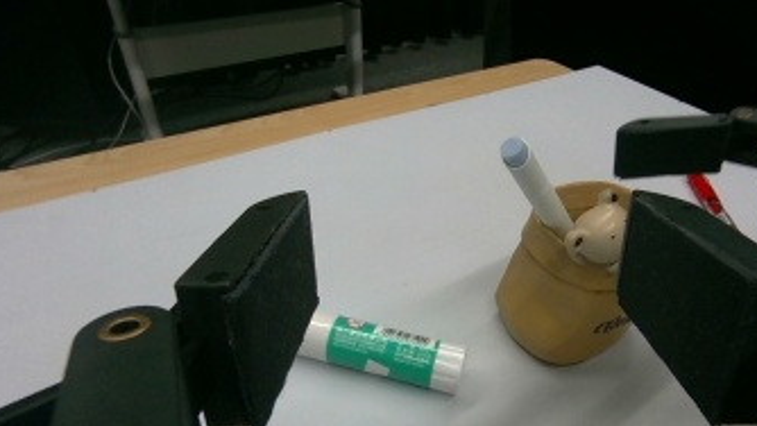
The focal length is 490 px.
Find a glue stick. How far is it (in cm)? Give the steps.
Position in the image: (384, 352)
Edges: (376, 375), (389, 326)
Apparent size = sqrt((389 - 376)^2 + (375 - 326)^2) = 51 px
Actual size: about 2.5 cm
Depth = focal length * actual size / apparent size = 490 * 2.5 / 51 = 24.0 cm
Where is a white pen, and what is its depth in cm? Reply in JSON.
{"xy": [522, 162], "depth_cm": 21.1}
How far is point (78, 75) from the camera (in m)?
1.462
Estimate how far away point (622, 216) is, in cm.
21.9
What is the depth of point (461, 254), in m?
0.347
